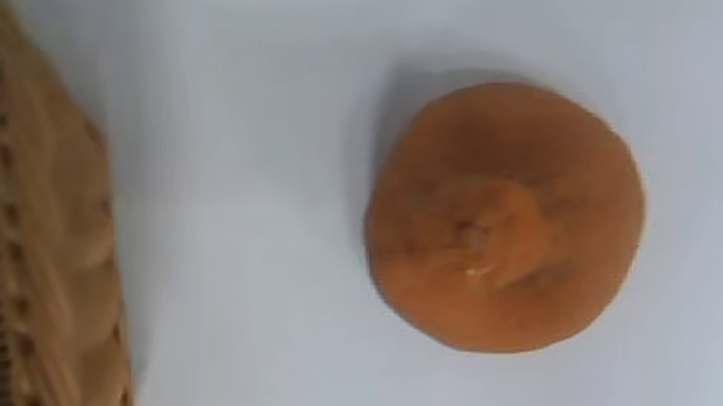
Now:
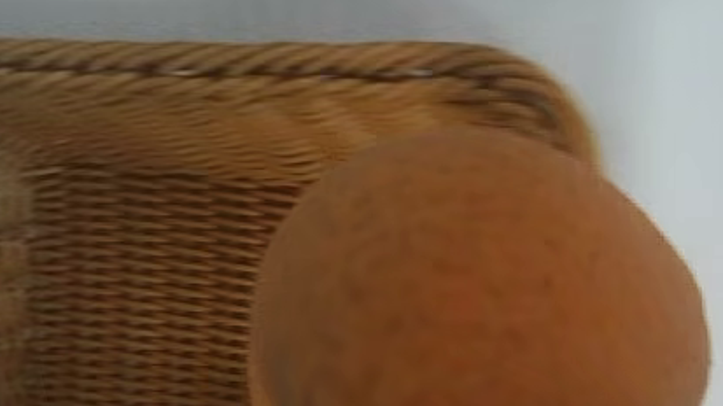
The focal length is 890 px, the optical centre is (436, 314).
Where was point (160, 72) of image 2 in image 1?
out of view
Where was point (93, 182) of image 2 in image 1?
out of view
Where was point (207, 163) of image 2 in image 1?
out of view
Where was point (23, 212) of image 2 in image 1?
out of view
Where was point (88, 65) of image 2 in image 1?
out of view
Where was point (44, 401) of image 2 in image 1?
out of view
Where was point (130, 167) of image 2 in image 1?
out of view
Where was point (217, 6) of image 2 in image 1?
out of view
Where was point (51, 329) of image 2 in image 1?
out of view
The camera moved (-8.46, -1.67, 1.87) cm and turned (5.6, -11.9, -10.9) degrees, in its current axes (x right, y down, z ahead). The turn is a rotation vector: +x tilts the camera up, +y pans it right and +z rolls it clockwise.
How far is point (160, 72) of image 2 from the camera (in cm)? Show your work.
Match in image 1: out of view, so can't triangulate
Depth by eye ≈ 26.6 cm
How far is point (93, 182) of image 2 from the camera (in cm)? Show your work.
Match in image 1: out of view, so can't triangulate
Depth by eye ≈ 36.7 cm
